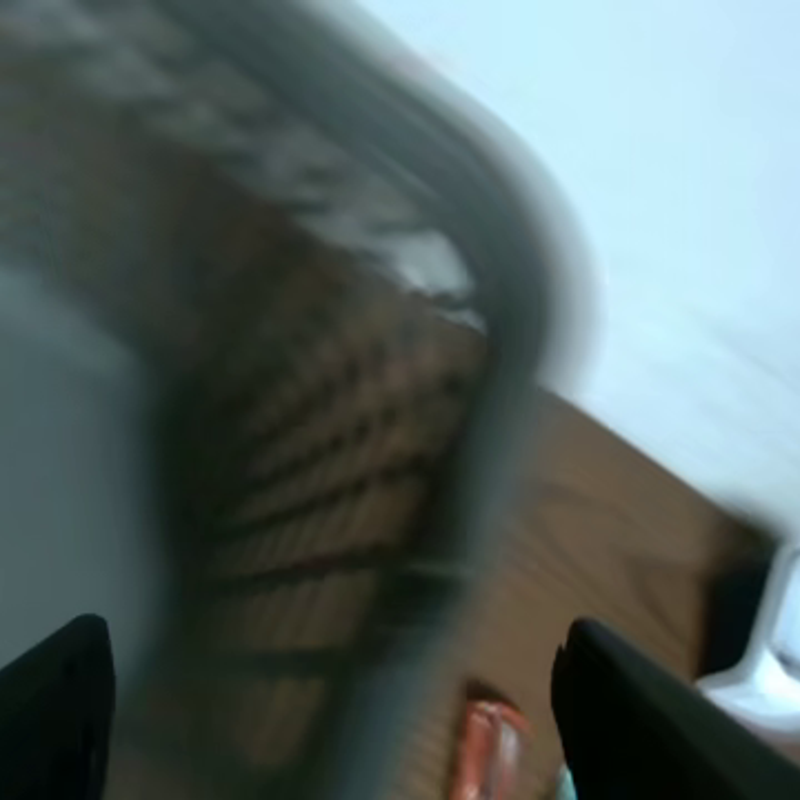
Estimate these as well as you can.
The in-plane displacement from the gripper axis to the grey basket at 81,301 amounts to 14.2 centimetres left and 5.7 centimetres down.
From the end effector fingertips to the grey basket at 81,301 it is 35.7 centimetres.
